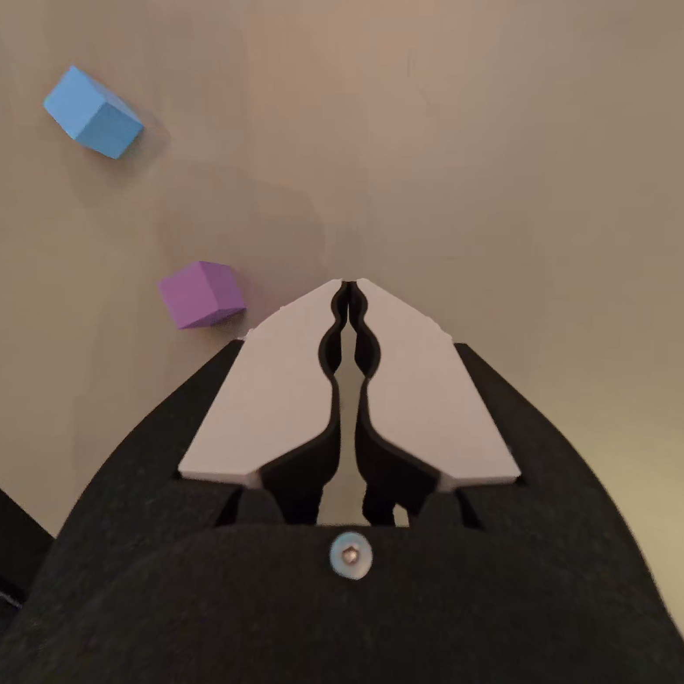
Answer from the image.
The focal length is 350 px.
Is the purple cube at (201, 294) nearer to the camera than the point at (237, 407), or the other way round?
(A) the point at (237, 407)
(B) the purple cube at (201, 294)
Answer: A
Need depth of the table at (520, 119) from the camera.
(A) 31.0 cm
(B) 14.7 cm
(C) 7.0 cm
(D) 3.3 cm
Answer: B
which is nearer, the point at (584, 187) or the point at (57, 403)
(A) the point at (584, 187)
(B) the point at (57, 403)
Answer: A
I need to know which of the point at (624, 225) and the point at (213, 247) is farther from the camera.
(A) the point at (213, 247)
(B) the point at (624, 225)
Answer: A
distance camera the light blue cube at (92, 113)
(A) 16.0 cm
(B) 25.7 cm
Answer: A
i need the depth for the point at (544, 140)
(A) 31.2 cm
(B) 14.7 cm
Answer: B
